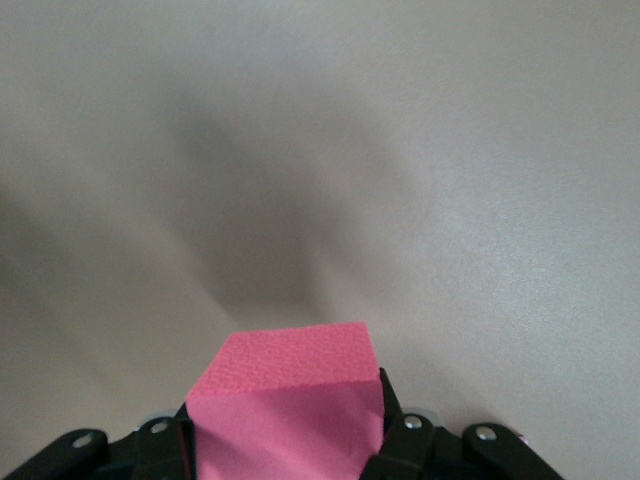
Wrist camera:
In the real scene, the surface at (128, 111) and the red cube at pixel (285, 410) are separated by 8.9 inches, point to point.
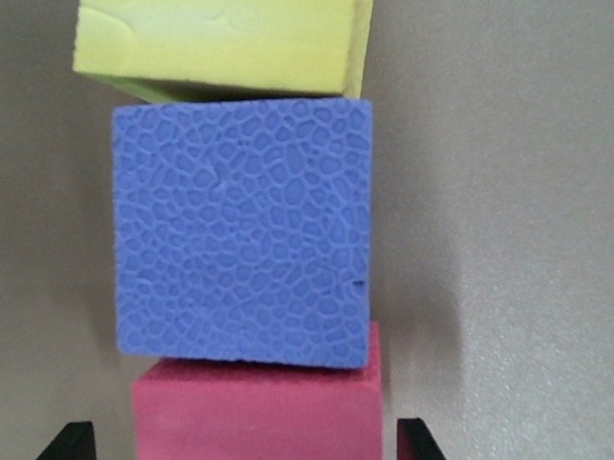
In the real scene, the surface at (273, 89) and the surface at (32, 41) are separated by 4.7 inches, point to point.
